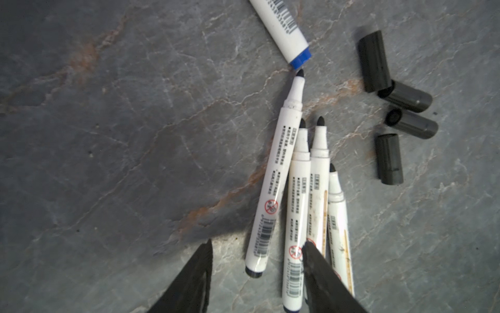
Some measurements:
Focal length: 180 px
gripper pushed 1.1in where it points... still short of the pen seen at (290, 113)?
Yes
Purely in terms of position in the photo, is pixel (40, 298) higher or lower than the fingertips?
Pixel (40, 298) is lower in the photo.
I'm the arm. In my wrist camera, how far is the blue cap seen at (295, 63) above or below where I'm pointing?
Roughly 3.4in up.
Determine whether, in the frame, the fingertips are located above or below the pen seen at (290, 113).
The fingertips appear below the pen seen at (290, 113) in the frame.
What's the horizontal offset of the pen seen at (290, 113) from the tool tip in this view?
Around 0.9in to the right.
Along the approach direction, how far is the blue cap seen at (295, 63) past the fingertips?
Approximately 2.3in.
